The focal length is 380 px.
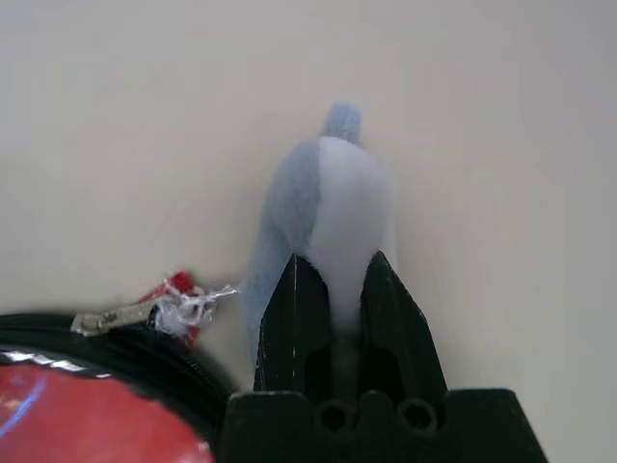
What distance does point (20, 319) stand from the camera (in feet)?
0.411

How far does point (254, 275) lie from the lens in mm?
138

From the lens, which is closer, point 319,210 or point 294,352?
point 294,352

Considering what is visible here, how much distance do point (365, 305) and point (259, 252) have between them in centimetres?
5.4

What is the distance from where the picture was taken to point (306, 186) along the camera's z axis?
0.118 meters

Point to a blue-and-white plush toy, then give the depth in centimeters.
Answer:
[333, 207], 11.2 centimeters

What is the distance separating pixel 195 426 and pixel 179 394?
0.011 metres

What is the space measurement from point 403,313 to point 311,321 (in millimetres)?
21

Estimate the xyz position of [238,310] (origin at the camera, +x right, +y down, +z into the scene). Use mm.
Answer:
(-24, 29, 140)

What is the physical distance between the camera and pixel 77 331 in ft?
0.413

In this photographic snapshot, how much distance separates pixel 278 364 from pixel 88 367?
79 mm

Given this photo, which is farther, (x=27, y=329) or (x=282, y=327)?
(x=27, y=329)

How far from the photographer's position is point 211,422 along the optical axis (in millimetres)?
125

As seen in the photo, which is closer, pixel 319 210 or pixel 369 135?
pixel 319 210

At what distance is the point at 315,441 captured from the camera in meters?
0.058

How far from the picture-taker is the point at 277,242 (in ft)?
0.414

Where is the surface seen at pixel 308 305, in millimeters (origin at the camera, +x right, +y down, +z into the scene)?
(1, 18, 91)

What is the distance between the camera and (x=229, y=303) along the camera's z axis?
0.140 meters
